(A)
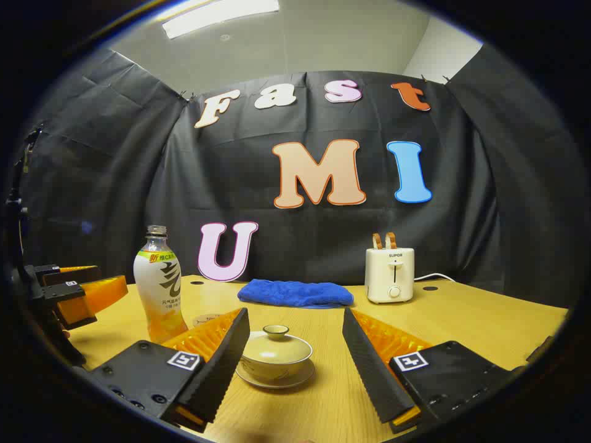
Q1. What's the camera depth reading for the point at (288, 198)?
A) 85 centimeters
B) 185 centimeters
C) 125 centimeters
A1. A

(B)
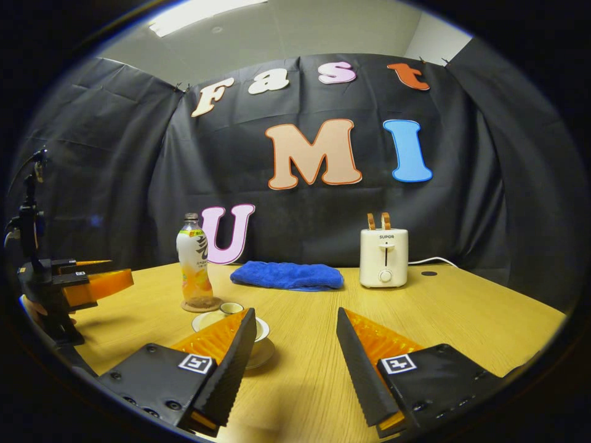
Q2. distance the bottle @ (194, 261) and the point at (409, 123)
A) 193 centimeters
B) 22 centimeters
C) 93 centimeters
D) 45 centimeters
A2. C

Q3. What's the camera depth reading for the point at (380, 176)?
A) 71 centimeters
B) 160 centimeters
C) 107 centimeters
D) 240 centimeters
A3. A

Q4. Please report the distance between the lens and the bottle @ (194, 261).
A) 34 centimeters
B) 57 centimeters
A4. A

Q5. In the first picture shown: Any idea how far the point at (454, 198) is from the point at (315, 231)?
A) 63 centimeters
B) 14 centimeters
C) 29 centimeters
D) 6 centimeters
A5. A

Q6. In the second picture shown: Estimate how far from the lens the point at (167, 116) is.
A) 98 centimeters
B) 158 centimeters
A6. A

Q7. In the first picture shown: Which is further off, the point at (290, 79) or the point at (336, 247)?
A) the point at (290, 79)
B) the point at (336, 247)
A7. A

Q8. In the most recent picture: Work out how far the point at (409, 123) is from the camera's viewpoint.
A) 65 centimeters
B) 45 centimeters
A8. A

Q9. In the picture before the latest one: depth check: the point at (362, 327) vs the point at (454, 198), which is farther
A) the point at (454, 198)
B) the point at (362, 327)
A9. A

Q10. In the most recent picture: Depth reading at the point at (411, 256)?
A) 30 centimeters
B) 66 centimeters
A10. B

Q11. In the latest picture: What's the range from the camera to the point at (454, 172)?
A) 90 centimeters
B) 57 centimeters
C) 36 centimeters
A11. B

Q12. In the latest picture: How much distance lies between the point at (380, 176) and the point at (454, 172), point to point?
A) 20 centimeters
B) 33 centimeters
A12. B

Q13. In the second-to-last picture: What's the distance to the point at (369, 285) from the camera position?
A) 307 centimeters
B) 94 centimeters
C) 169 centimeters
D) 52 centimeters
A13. D

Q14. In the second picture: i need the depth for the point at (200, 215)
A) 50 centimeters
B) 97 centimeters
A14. B

